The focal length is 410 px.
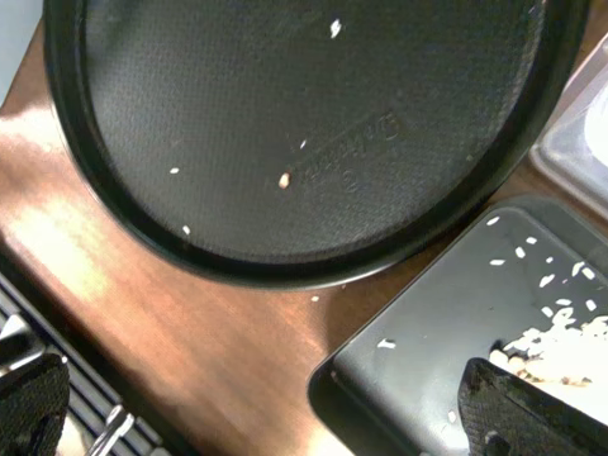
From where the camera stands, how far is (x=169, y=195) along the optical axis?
317 mm

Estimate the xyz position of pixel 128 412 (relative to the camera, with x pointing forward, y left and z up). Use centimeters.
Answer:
(32.7, 14.6, -15.3)

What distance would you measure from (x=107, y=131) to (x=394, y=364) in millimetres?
287

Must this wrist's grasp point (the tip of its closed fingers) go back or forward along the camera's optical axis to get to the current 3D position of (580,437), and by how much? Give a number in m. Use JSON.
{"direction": "back", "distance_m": 0.029}

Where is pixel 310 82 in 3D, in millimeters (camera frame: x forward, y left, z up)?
(284, -4, 100)

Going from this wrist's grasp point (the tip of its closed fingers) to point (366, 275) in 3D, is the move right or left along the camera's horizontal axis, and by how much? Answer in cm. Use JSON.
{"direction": "right", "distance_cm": 4.9}

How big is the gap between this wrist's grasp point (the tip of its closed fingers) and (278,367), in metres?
0.232

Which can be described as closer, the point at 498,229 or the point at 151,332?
the point at 498,229

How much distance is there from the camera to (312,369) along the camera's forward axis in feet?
1.013

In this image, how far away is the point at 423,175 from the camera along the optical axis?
27.4cm

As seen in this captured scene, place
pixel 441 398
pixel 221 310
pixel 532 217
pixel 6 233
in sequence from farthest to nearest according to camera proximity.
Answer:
1. pixel 6 233
2. pixel 221 310
3. pixel 441 398
4. pixel 532 217

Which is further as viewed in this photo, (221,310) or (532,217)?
(221,310)

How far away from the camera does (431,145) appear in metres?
0.271

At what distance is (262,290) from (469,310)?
0.445 feet

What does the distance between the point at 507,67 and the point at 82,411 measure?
40.9 cm

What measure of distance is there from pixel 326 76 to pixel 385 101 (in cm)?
4.4

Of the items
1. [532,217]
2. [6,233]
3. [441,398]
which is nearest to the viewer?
[532,217]

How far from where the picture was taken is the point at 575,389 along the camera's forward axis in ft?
0.861

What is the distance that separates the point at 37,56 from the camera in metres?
0.333

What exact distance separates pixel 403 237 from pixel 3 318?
1.162ft

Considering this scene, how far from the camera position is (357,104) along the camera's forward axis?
0.279 meters

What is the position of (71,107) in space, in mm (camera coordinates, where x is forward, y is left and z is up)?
(320, 192, 100)

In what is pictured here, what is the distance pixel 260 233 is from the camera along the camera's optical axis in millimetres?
303

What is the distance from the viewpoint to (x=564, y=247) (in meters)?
0.261

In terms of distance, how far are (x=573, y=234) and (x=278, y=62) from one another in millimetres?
215

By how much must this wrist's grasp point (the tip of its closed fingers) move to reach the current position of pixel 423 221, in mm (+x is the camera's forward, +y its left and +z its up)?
(180, -86, 39)
